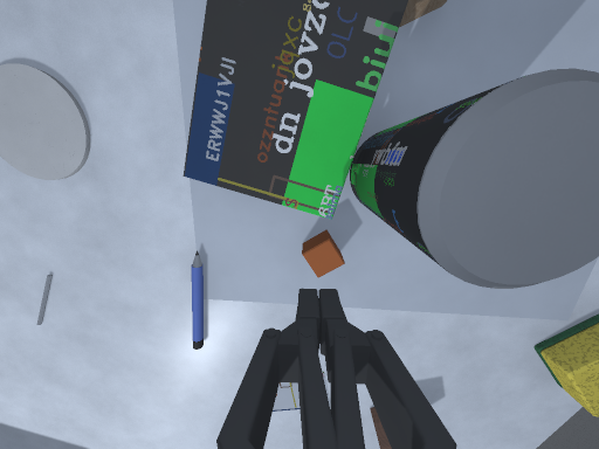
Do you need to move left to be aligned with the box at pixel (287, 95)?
Yep
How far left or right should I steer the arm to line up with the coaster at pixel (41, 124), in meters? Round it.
For the fingers to line up with the coaster, the hand should shift 0.22 m to the left.
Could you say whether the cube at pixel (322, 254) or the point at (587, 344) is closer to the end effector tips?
If you compare the cube at pixel (322, 254) and the point at (587, 344), the one nearest the gripper jaws is the cube at pixel (322, 254).
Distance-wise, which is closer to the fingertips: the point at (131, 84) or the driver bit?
Of the driver bit and the point at (131, 84), the fingertips are closer to the point at (131, 84).
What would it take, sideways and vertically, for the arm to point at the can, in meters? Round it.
In its own frame, the gripper should go toward the can by 0.05 m to the right and 0.08 m up.
